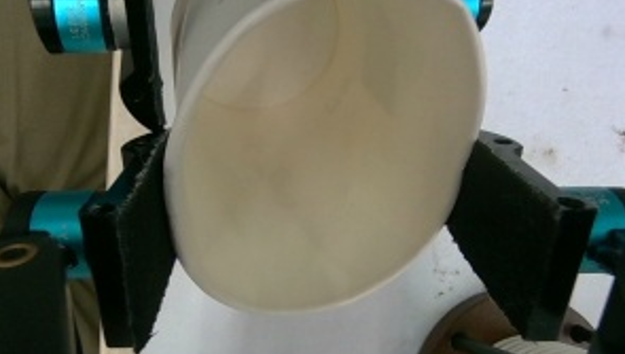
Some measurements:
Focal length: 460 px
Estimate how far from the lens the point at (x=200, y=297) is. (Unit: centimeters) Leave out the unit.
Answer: 20
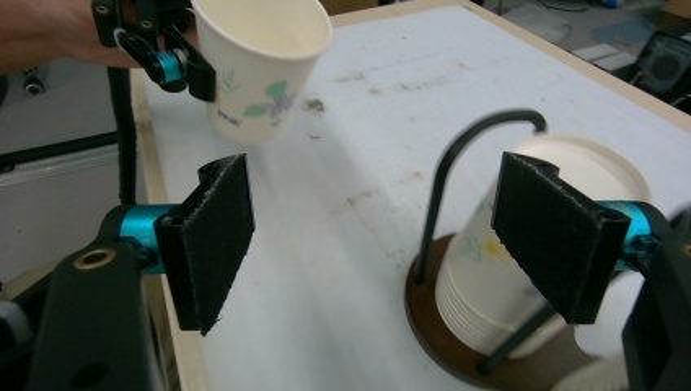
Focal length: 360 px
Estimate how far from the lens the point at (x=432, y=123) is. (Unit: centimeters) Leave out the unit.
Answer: 38
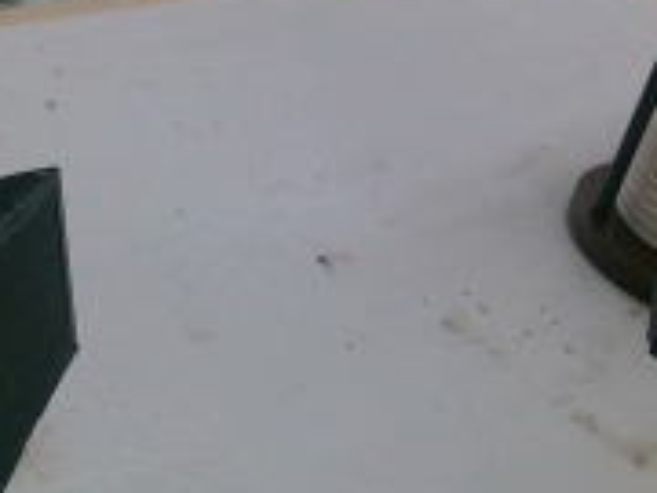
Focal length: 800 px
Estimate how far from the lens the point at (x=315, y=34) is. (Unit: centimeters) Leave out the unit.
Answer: 47
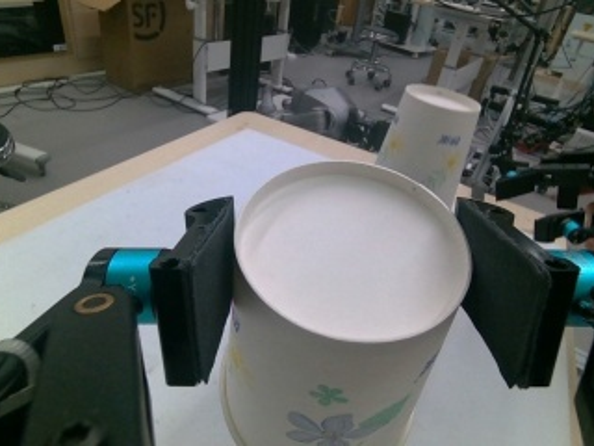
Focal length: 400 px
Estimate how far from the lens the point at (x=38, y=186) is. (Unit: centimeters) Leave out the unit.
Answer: 153
